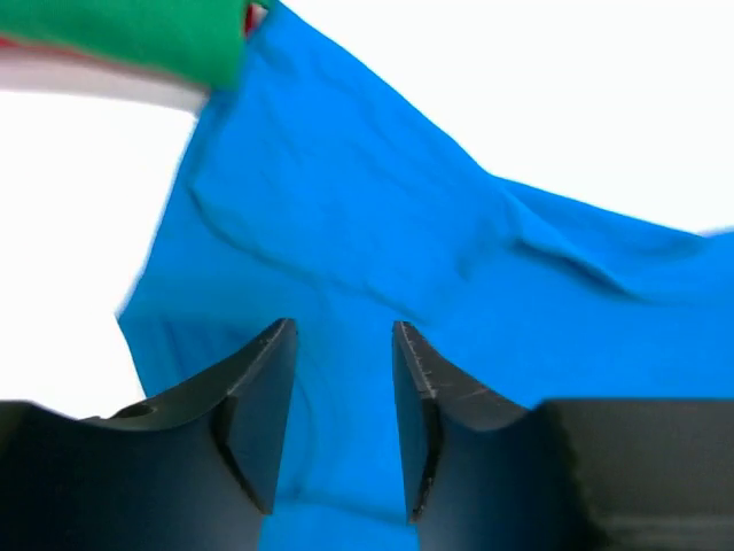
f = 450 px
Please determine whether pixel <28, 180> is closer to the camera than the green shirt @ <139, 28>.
no
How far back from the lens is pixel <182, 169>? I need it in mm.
240 mm from the camera.
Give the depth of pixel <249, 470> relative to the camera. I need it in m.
The depth is 0.091 m.
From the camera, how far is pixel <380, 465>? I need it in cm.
Depth: 29.8 cm.
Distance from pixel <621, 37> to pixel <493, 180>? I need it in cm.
I get 13.0 cm.
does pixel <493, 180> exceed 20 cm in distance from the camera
yes
